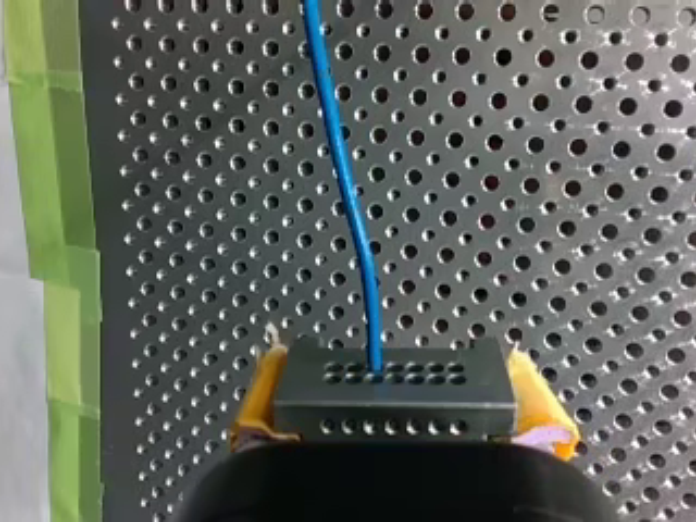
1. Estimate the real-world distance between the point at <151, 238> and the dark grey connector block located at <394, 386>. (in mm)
Estimated: 315 mm.
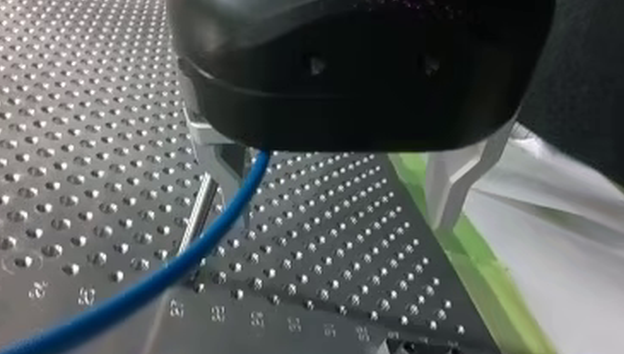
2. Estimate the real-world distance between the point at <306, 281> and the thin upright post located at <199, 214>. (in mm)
Estimated: 84 mm.
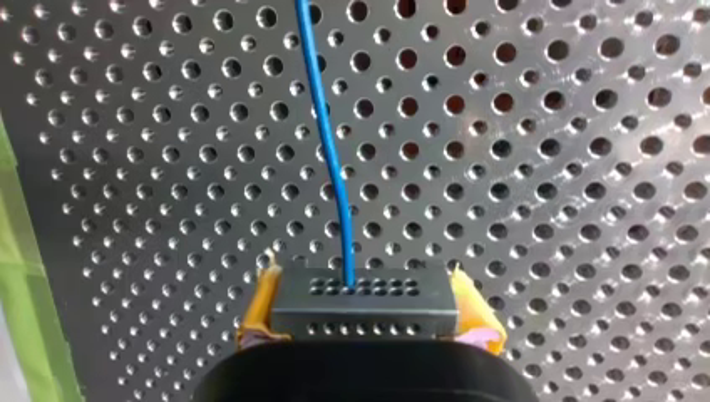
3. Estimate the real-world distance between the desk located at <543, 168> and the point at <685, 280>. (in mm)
Estimated: 86 mm.
